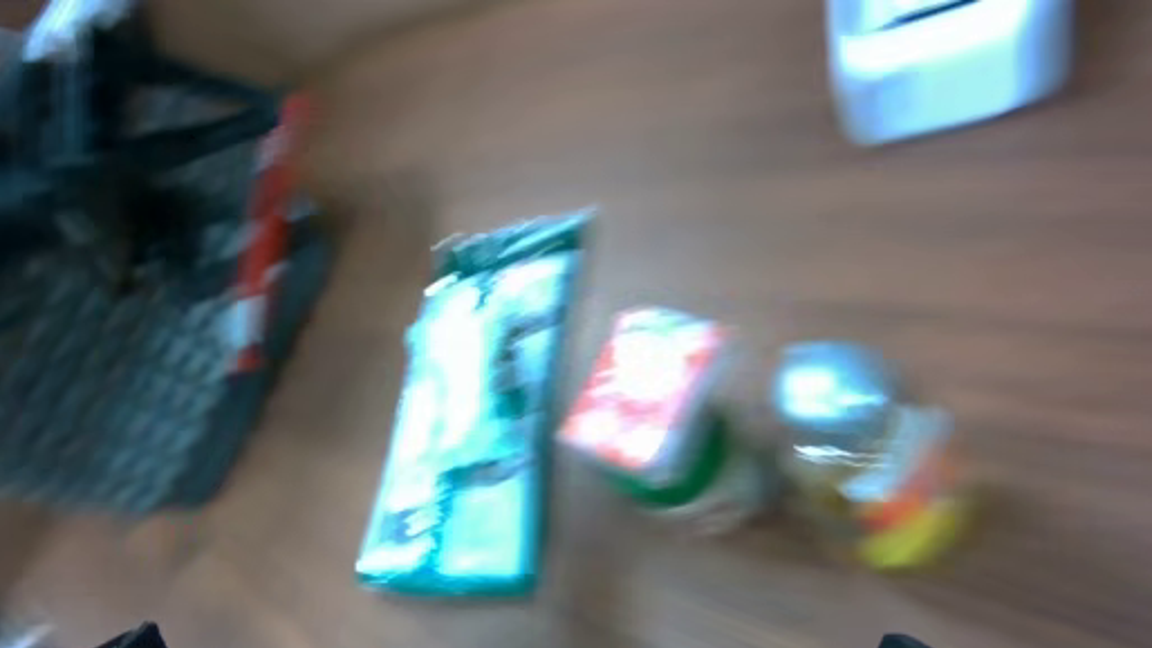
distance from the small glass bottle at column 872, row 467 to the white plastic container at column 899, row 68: 0.27 m
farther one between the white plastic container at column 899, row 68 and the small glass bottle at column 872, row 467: the white plastic container
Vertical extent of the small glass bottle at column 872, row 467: 0.16 m
